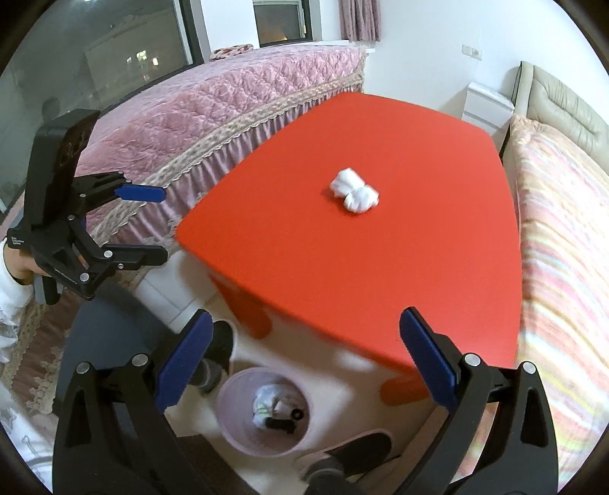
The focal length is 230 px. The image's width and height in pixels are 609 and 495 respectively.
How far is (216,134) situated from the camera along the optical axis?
1.419ft

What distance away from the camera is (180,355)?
0.240 ft

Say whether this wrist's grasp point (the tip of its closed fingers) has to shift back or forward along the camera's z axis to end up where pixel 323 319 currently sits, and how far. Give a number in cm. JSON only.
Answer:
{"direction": "forward", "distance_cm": 10.8}

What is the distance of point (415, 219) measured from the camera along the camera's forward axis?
308 mm

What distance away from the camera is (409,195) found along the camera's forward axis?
0.337m

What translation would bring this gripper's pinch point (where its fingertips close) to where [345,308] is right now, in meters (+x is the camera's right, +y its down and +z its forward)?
(0.043, 0.029, 0.113)

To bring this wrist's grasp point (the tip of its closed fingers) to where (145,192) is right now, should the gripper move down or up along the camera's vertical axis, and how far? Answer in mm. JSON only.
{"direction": "up", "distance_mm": 96}

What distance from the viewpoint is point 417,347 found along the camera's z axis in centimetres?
8.7

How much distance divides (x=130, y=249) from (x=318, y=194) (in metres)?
0.274

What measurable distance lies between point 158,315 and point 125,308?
0.345 m

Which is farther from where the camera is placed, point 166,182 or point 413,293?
point 166,182

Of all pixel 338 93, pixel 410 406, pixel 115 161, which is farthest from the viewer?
pixel 338 93

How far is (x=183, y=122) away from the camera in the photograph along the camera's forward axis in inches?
14.07

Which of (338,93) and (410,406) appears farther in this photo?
(338,93)

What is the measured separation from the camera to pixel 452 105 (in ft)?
4.510

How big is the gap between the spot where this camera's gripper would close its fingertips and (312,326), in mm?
119

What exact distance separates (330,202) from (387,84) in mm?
2041

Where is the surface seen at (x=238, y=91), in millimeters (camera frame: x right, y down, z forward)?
(-141, -331, 406)

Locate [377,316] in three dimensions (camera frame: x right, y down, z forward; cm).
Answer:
(7.8, 7.4, 23.3)

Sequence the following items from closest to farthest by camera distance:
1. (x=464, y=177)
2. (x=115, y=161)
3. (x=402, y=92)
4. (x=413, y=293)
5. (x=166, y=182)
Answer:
(x=413, y=293) → (x=115, y=161) → (x=464, y=177) → (x=166, y=182) → (x=402, y=92)

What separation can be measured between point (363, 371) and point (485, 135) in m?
0.793

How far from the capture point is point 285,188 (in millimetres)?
369

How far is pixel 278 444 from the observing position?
0.428m

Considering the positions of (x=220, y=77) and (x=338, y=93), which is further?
(x=338, y=93)

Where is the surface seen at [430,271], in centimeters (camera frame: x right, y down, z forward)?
(15.4, 3.0, 25.6)

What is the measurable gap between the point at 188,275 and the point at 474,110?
5.919 ft

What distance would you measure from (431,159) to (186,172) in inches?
19.68
